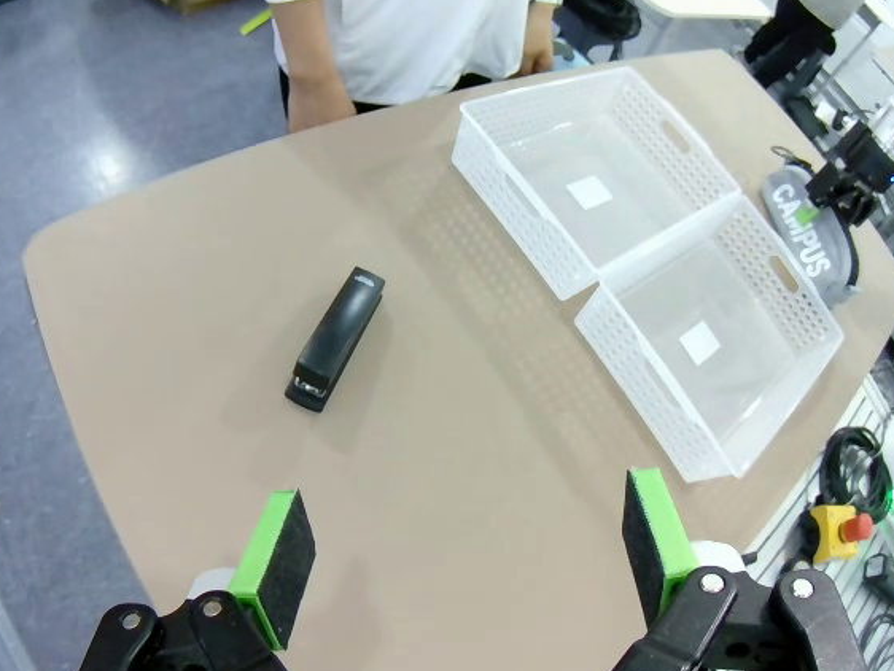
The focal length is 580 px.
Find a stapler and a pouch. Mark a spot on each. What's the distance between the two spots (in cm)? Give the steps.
Stapler: pixel (338, 339), depth ≈ 42.0 cm
Pouch: pixel (807, 239), depth ≈ 66.3 cm
Offset across the image ≈ 62.0 cm
Depth offset = 66.3 − 42.0 = 24.3 cm
Distance = √(offset across the image² + depth offset²) = √(62.0² + 24.3²) = 66.6 cm
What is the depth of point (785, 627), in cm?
7.5
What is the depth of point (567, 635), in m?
0.409
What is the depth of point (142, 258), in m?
0.464
